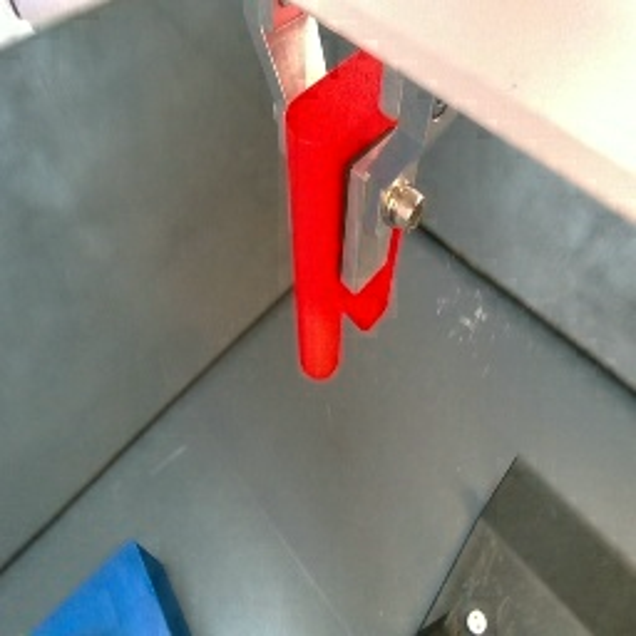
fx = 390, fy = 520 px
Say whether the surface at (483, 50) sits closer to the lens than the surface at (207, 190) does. Yep
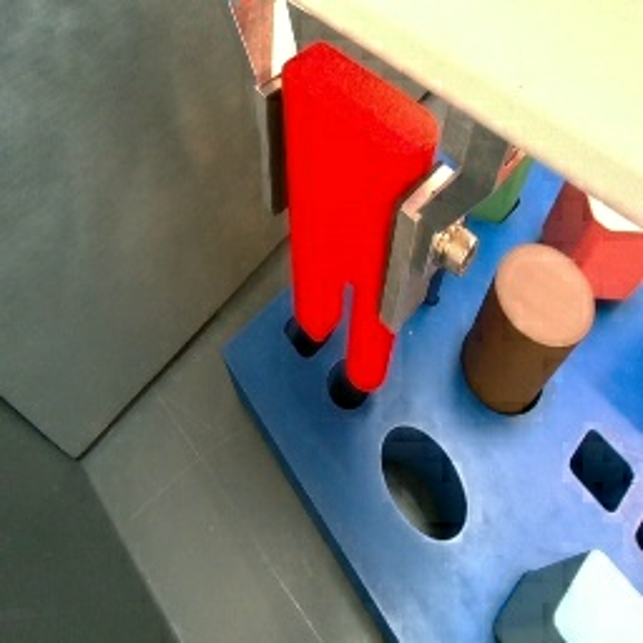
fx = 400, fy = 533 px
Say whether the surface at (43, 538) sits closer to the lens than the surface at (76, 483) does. Yep
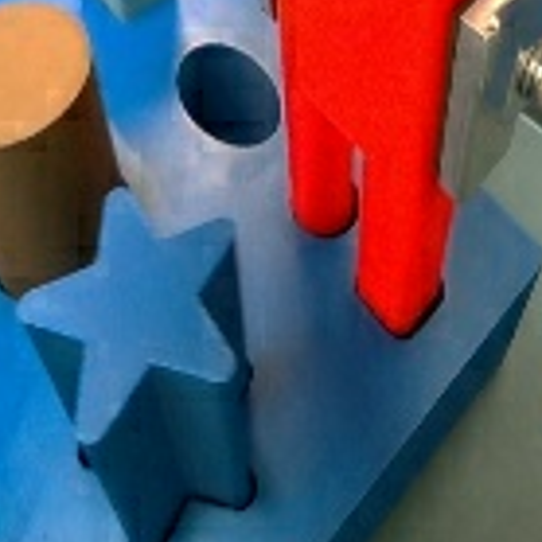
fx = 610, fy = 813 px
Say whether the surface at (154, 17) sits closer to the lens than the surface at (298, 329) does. Nope
